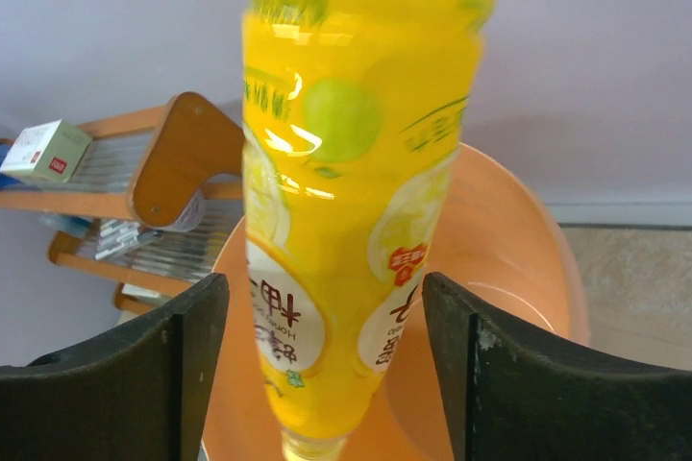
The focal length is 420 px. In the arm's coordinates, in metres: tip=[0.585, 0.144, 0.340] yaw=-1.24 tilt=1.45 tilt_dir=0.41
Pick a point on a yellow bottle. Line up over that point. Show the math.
Yellow bottle: pixel (362, 64)
Where the gripper would land: (325, 280)
Gap right in the picture ≈ 0.048 m
Gap up in the picture ≈ 0.020 m
Picture right, in the arm's axes = (cos(yaw), sin(yaw)) = (cos(-1.24), sin(-1.24)) = (0.325, -0.946)
Picture up, in the arm's axes = (-sin(yaw), cos(yaw)) = (0.946, 0.325)
Move = gap right · picture right + gap up · picture up = 0.048 · (0.325, -0.946) + 0.020 · (0.946, 0.325) = (0.035, -0.039) m
Target = tip + move = (0.585, 0.144) + (0.035, -0.039) = (0.620, 0.105) m
Distance to move = √(0.035² + (-0.039)²) = 0.052 m
Lined up already (within 0.02 m)? 0.052 ≥ 0.02, so no
